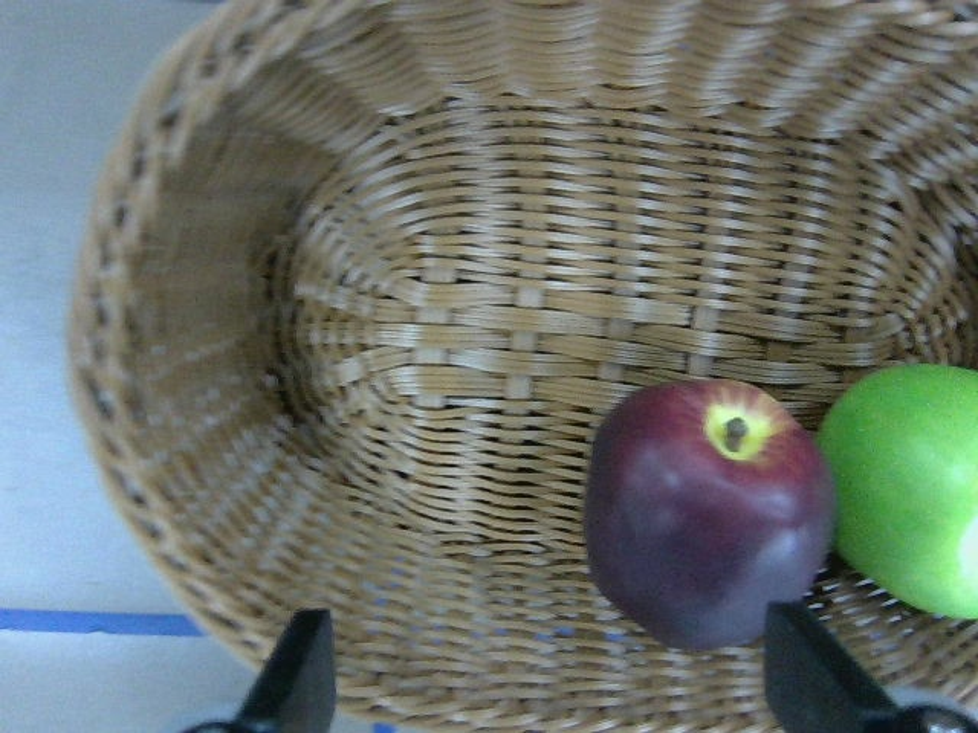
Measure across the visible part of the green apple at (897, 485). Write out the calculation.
Real size ≈ 7.7 cm
Endpoints: (897, 367), (897, 596)
Apparent size = 596 - 367 = 229 px
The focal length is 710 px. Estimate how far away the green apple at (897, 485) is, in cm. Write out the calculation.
Distance = focal length · real size / apparent size = 710 · 7.7 / 229 = 23.9 cm
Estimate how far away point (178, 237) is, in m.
0.198
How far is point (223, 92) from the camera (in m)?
0.177
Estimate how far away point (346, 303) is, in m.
0.252
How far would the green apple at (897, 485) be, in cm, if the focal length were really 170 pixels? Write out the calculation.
Distance = focal length · real size / apparent size = 170 · 7.7 / 229 = 5.7 cm
